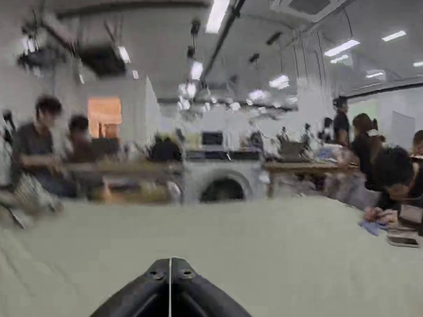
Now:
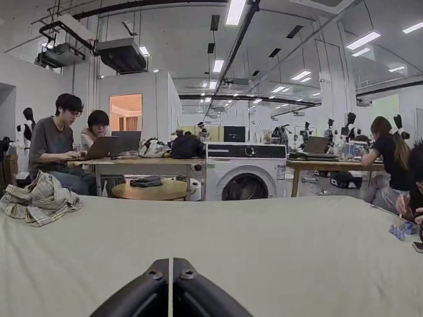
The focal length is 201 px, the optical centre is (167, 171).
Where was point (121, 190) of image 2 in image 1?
[100, 195]
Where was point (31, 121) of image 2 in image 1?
[10, 125]
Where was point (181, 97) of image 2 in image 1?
[159, 101]
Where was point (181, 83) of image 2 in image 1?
[160, 87]
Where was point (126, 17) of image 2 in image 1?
[107, 19]
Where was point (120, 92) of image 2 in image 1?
[99, 96]
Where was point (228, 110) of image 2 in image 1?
[206, 115]
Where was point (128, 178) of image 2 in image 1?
[107, 183]
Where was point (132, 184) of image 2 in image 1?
[111, 188]
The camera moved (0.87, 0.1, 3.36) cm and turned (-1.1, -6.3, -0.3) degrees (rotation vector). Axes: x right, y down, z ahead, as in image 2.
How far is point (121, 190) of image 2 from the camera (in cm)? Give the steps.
In image 1: (100, 195)
Lens distortion: small
Without the rotation = (100, 195) rotated by (1.1, 6.3, 0.3) degrees = (124, 190)
Disparity in x = 124 - 121 = 3 px, too small to triangulate
Depth by eye ≈ 177.8 cm
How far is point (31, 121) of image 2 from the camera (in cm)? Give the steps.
In image 1: (10, 125)
Lens distortion: too large to triangulate
Depth by eye ≈ 302.7 cm
